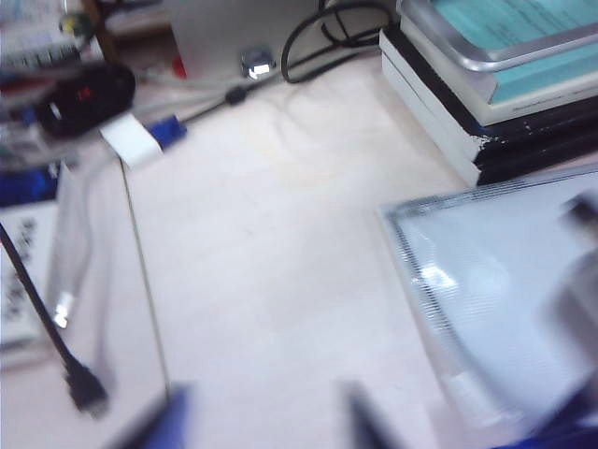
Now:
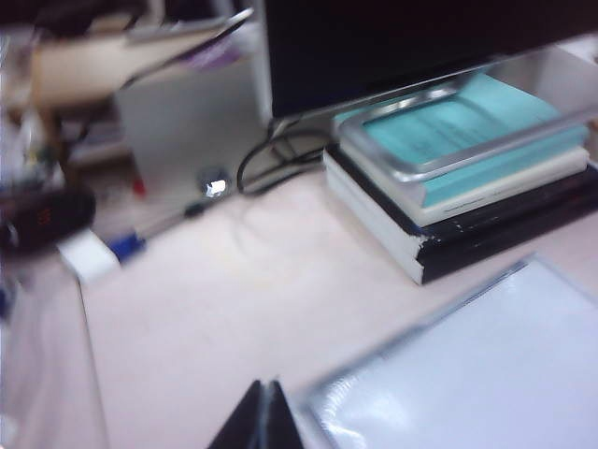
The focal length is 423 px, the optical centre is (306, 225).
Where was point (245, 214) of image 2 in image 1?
[289, 104]
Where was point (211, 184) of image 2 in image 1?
[254, 69]
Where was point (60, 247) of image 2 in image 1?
[101, 130]
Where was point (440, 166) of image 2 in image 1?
[518, 53]
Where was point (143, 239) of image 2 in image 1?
[184, 126]
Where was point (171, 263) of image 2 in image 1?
[212, 152]
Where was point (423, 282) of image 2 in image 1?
[478, 186]
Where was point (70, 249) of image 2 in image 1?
[112, 132]
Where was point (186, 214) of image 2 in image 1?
[227, 99]
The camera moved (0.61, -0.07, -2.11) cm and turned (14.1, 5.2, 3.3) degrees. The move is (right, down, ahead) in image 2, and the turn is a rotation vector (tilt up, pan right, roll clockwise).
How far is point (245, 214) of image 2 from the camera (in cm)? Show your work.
In image 1: (289, 104)
Lens distortion: small
With the camera's turn undone = (289, 104) rotated by (-14.1, -5.2, -3.3) degrees = (248, 213)
Parallax in x = 248 - 245 = 3 px, too small to triangulate
Depth by eye: about 53.8 cm
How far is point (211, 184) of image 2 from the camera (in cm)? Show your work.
In image 1: (254, 69)
Lens distortion: small
With the camera's turn undone = (254, 69) rotated by (-14.1, -5.2, -3.3) degrees = (213, 182)
Parallax in x = 213 - 211 = 2 px, too small to triangulate
Depth by eye: about 56.1 cm
